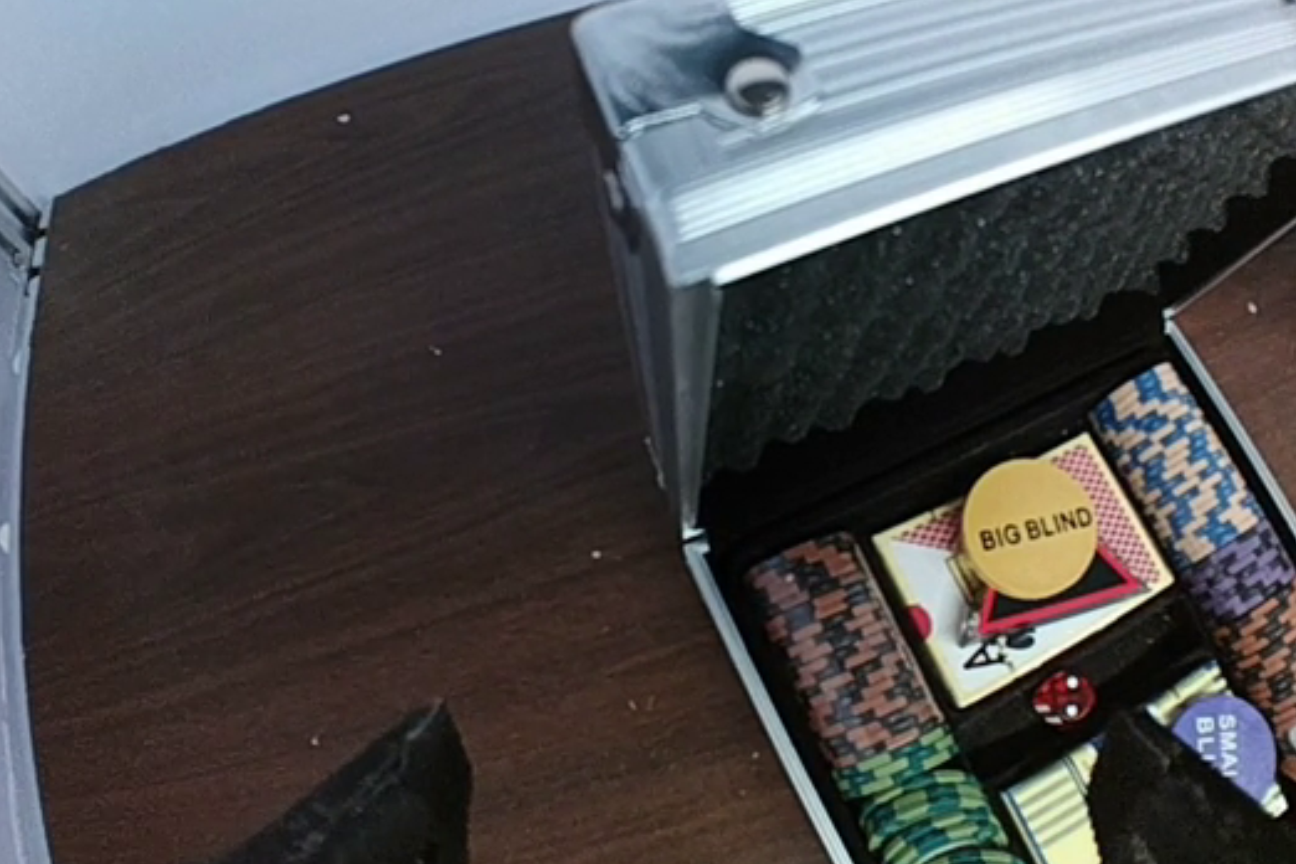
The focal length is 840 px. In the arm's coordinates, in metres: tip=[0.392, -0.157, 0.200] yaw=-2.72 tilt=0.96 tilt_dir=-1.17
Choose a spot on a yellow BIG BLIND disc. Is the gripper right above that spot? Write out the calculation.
Yellow BIG BLIND disc: pixel (1029, 510)
Spot straight below the gripper: (760, 779)
Offset right in the picture ≈ 0.087 m
Offset up in the picture ≈ 0.084 m
Picture right, in the arm's axes = (cos(yaw), sin(yaw)) = (cos(-2.72), sin(-2.72)) = (-0.912, -0.409)
Picture up, in the arm's axes = (-sin(yaw), cos(yaw)) = (0.409, -0.912)
Move = offset right × picture right + offset up × picture up = 0.087 × (-0.912, -0.409) + 0.084 × (0.409, -0.912) = (-0.045, -0.112) m
Target = tip + move = (0.392, -0.157) + (-0.045, -0.112) = (0.347, -0.269) m
Distance to move = √((-0.045)² + (-0.112)²) = 0.121 m
Lined up (within 0.02 m)? 0.121 ≥ 0.02, so no
